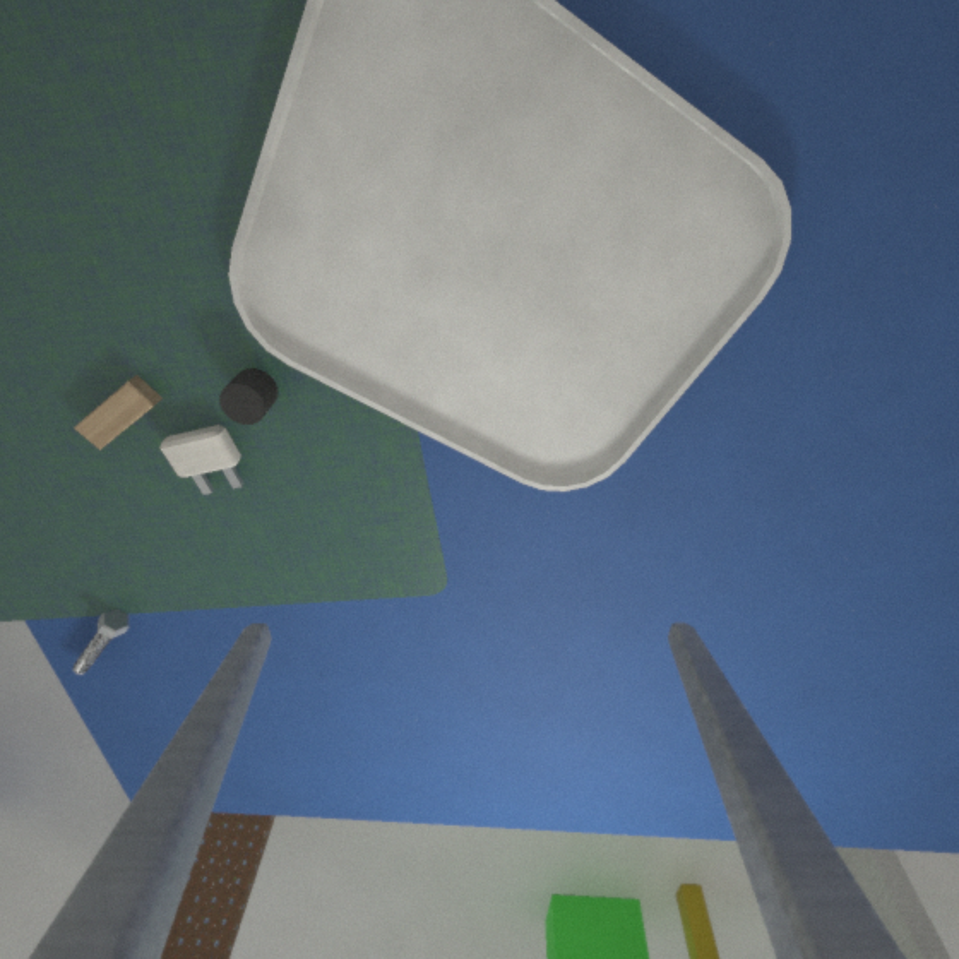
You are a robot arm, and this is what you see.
(1) Is the tray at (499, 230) on the gripper's line, within 0.01m? Answer yes or no.
Solution: No
(2) The bolt or the charger: which one is nearer the fingertips?
Solution: The charger
(3) In the left-right direction, how far is the block from the fingers? In m, please.
Solution: 0.211m to the left
(4) Give me the fingertip distance to the cap. In m, please.
Solution: 0.260m
(5) If we only count the gripper's forward direction, how far is the tray from the fingertips? In m, please.
Solution: 0.235m
(6) How far is the point at (956, 379) laterally from where the fingertips are? In m, please.
Solution: 0.274m to the right
(7) Q: lateral offset of the point at (132, 244) from the end effector's fingertips. In m, please.
Solution: 0.177m to the left
